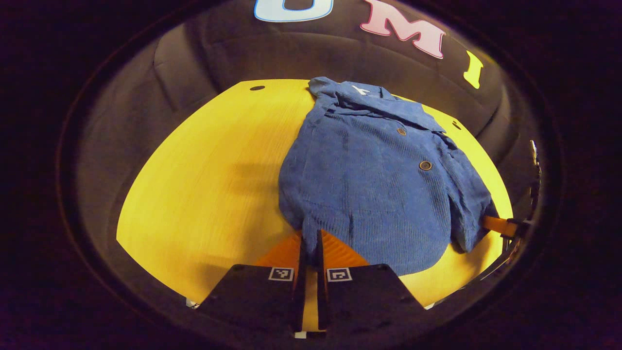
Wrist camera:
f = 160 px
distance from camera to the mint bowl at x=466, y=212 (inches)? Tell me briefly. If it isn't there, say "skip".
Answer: skip
Where in the image can you see the table? If it isn't there, say "skip".
Answer: x=204, y=180
Measure the point at x=354, y=164 to the point at x=310, y=117, straight line. In inches, please. Answer in a sentence.
Answer: Between the point at x=354, y=164 and the point at x=310, y=117, the distance is 6.0 inches.
How much distance separates the camera from the jacket at x=374, y=180 (inches)? Tell me briefly. If it isn't there, say "skip".
Answer: The depth of the jacket at x=374, y=180 is 8.4 inches.
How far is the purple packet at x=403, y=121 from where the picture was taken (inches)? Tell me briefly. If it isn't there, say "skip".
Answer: skip
